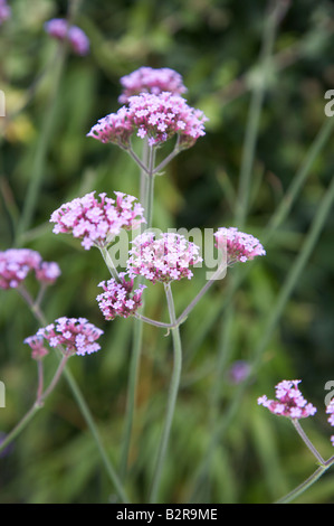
<question>Tell me the distance between the camera and the flower cluster on tall stem at pixel (97, 217).</question>
<answer>14.3 inches</answer>
<question>If you measured straight from the purple flower sprig at pixel (152, 121) to the branching flower stalk at pixel (172, 395) with a ruler, what would you get?</question>
<answer>5.0 inches</answer>
<question>How far into the scene is the purple flower sprig at pixel (152, 121), counting from the camera?</question>
<answer>15.1 inches</answer>
